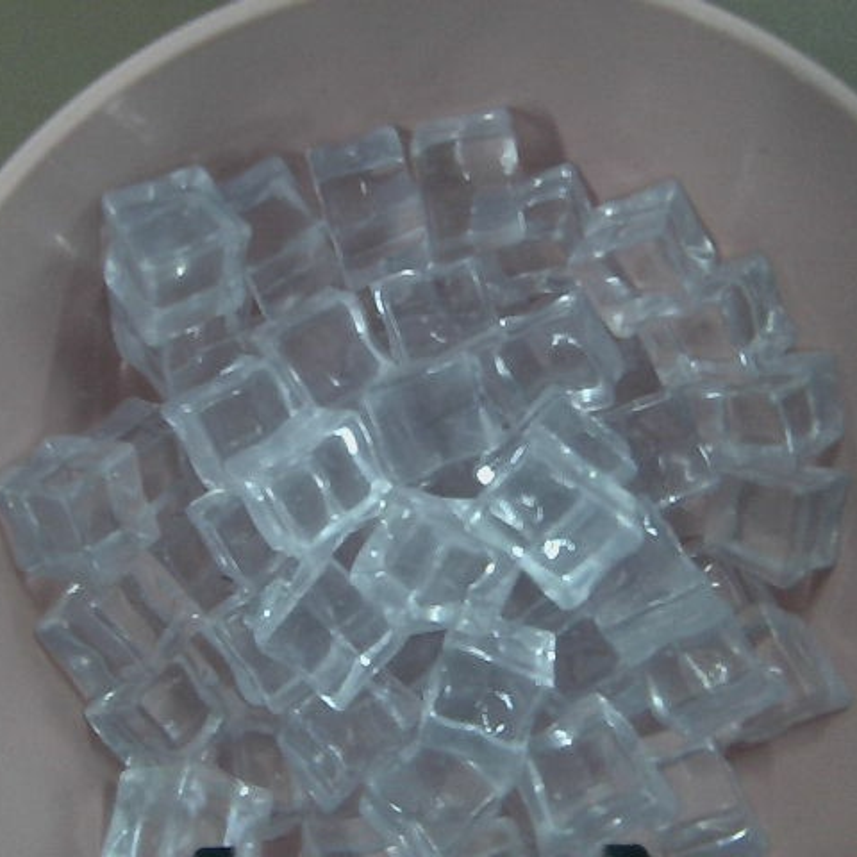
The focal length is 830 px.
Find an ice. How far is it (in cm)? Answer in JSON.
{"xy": [177, 807], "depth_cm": 15.9}
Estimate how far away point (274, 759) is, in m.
0.17
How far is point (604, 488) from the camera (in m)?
0.15
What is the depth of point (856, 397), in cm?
16.8
